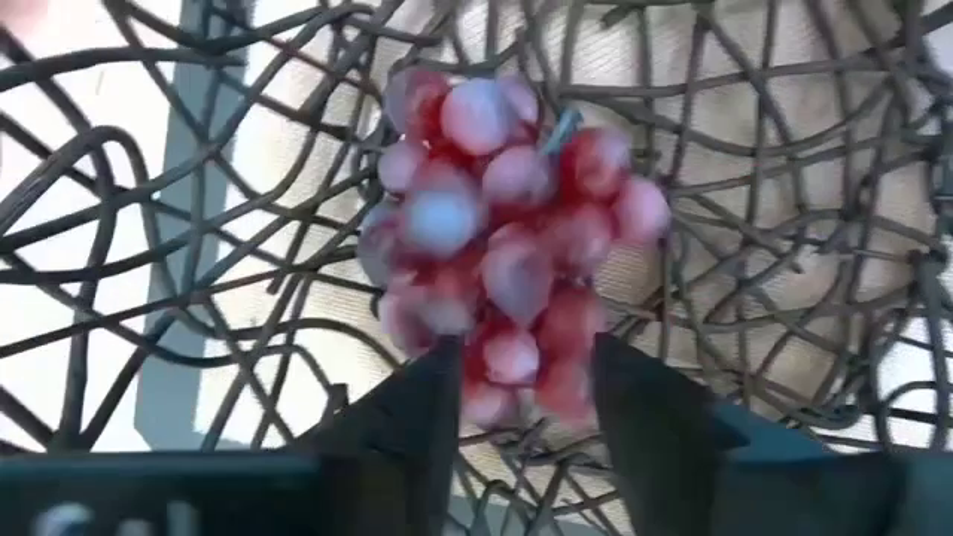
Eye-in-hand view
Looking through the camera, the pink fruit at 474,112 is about 11.9 cm away.
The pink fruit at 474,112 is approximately 1.8 cm in width.
